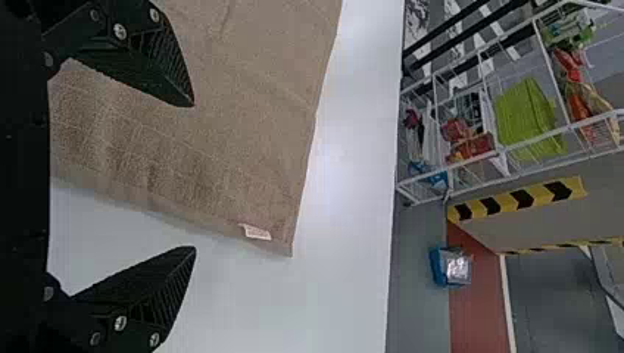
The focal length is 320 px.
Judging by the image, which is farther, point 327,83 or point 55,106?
point 327,83

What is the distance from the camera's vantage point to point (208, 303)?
0.277 meters

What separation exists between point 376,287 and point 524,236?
2.400 metres

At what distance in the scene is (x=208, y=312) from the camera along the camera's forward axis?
0.900ft

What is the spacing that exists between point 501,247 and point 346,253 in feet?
8.636

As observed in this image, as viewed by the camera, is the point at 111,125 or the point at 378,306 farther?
the point at 378,306

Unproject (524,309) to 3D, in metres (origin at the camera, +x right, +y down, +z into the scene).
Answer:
(1.788, 1.158, 2.723)

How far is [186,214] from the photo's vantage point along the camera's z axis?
0.288 meters

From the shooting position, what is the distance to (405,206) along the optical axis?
198.2 cm

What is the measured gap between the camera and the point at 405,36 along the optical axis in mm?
2815

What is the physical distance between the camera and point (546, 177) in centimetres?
188.4

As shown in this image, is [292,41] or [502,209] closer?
[292,41]

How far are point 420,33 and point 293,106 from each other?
10.234ft

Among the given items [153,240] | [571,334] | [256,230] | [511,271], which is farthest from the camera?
[571,334]

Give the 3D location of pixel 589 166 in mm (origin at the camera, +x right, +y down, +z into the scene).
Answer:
(1505, -45, 1748)

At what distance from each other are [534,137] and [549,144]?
15.3cm

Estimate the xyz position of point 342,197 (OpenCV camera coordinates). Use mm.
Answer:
(34, 30, 430)

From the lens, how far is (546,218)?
2.058 metres

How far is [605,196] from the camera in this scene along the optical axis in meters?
1.759

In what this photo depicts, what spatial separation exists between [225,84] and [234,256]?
7.48 inches

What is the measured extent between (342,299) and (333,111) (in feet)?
0.856

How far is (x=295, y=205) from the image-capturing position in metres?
0.372

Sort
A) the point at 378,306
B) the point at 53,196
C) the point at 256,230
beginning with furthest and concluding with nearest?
the point at 378,306, the point at 256,230, the point at 53,196
